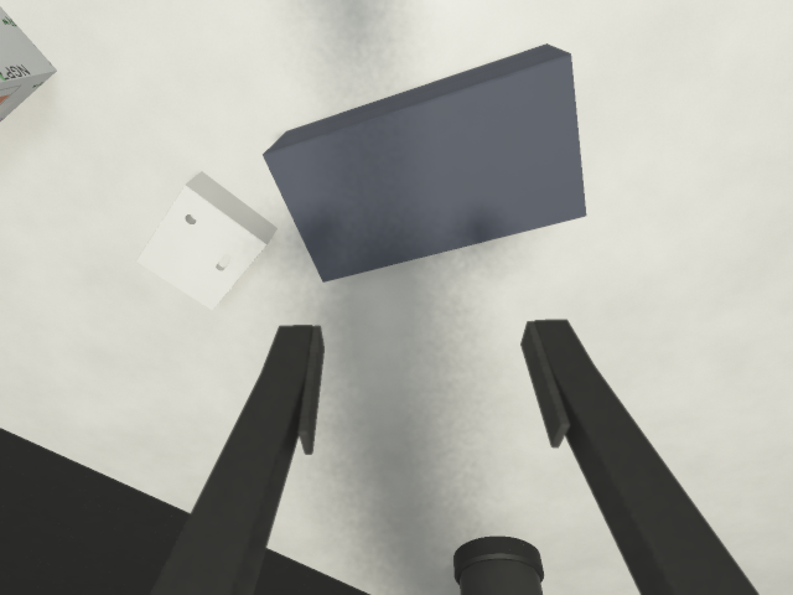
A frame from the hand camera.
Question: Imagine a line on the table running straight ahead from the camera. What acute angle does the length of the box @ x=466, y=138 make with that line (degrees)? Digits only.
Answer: 68

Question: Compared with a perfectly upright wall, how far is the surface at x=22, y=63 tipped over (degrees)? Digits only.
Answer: 0

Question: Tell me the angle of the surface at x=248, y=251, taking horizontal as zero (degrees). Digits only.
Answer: 0

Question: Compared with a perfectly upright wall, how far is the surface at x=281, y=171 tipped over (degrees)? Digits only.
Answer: 90

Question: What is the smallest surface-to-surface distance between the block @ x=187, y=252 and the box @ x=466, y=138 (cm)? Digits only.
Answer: 3.0

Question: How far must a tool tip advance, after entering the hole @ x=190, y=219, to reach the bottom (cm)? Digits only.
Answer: 0.7

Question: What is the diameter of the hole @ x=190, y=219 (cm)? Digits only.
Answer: 0.6

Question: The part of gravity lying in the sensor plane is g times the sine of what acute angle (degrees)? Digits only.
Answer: 34

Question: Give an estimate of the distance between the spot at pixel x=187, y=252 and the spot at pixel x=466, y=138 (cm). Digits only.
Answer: 16.8

